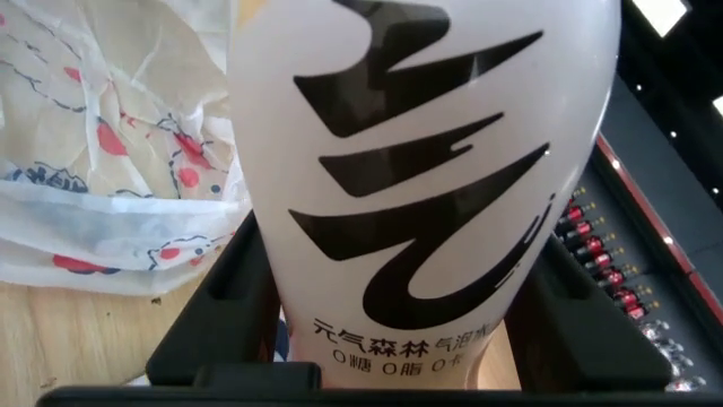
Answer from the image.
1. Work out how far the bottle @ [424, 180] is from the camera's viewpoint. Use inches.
2.3 inches
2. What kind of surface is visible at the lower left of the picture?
It's a light, wood-look surface.
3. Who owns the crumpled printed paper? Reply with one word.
Unknown
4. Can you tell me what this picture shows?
A close-up of a white bottle with a large black Chinese character on it, held between dark gripper jaws, with crumpled printed paper to the left and rows of bottles in the background to the right.
